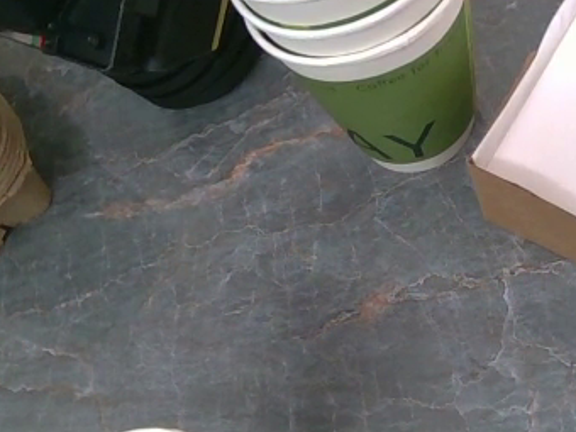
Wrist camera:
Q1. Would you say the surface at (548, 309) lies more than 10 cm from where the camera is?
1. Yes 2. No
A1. 1

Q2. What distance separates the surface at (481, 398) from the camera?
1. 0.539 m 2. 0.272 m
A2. 2

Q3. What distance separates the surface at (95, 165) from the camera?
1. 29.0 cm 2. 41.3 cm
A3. 2

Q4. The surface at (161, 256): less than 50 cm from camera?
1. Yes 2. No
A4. 1

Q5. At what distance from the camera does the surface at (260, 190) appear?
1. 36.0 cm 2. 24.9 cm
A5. 1

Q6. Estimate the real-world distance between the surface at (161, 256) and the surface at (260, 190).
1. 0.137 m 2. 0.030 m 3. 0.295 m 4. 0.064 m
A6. 4

